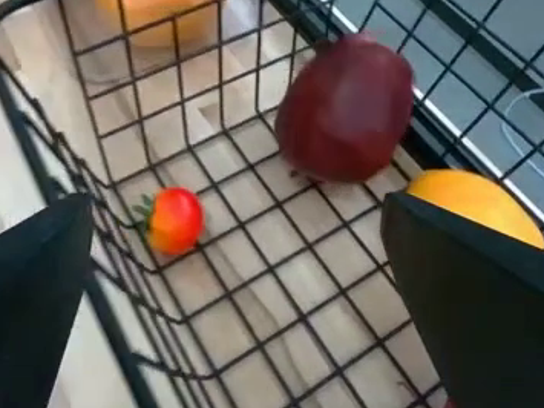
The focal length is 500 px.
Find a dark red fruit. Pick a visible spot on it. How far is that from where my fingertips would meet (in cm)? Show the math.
Where the fingertips would meet: pixel (250, 219), depth ~ 10.9 cm
Dark red fruit: pixel (347, 106), depth ~ 25.1 cm
Forward = object depth - fingertip depth = 25.1 - 10.9 = 14.2 cm
Right of the fingertips ~ 6.3 cm
Down from the fingertips ~ -3.2 cm
Total distance = sqrt(forward**2 + right**2 + down**2) = sqrt(14.2**2 + 6.3**2 + (-3.2)**2) = 15.9 cm
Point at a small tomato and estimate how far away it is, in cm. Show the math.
Location: (173, 218)
Edges: (158, 189), (185, 254)
Span in pixels = sqrt((185 - 158)**2 + (254 - 189)**2) = 70 px
Physical span ~ 3.5 cm
Depth = focal length * physical span / span in pixels = 500 * 3.5 / 70 = 25.0 cm
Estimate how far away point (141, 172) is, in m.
0.29
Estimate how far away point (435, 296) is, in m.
0.09
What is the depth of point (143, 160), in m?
0.30
